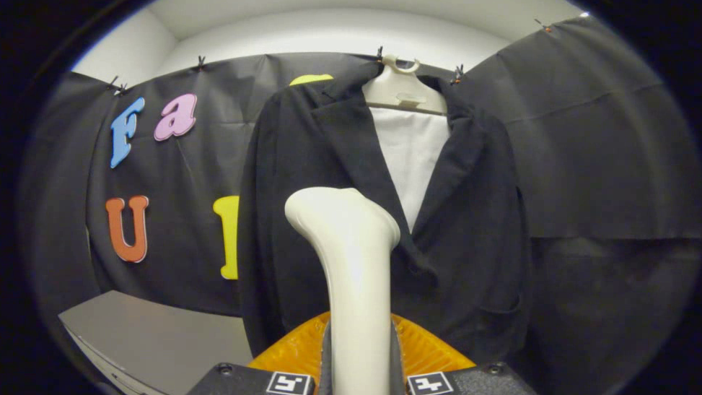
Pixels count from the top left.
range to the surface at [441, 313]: 23.4 centimetres.
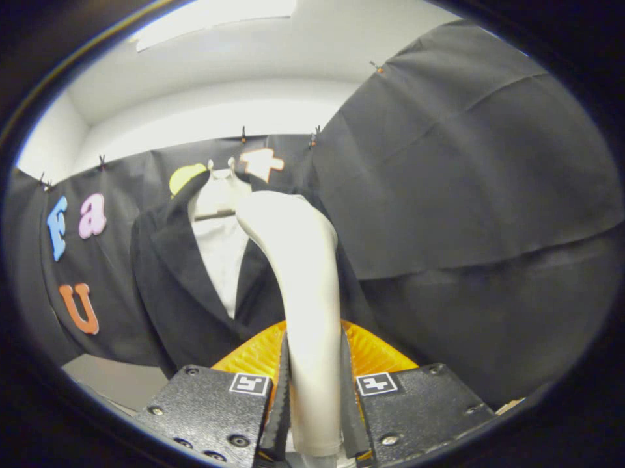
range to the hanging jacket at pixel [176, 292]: 26.4 centimetres.
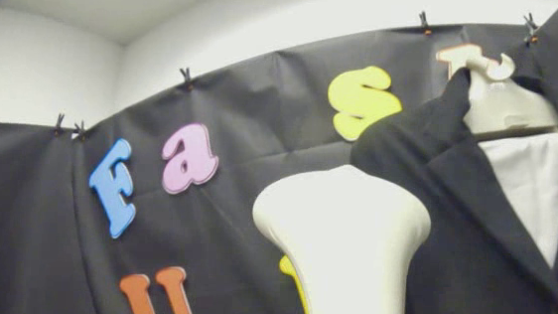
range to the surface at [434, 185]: 31.4 centimetres.
